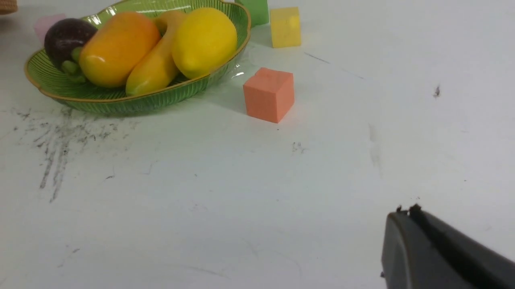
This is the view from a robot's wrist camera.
What's the mango at pixel x=127, y=36's width, in mm? Reply in plain English.
Answer: Measured across, the mango at pixel x=127, y=36 comes to 52 mm.
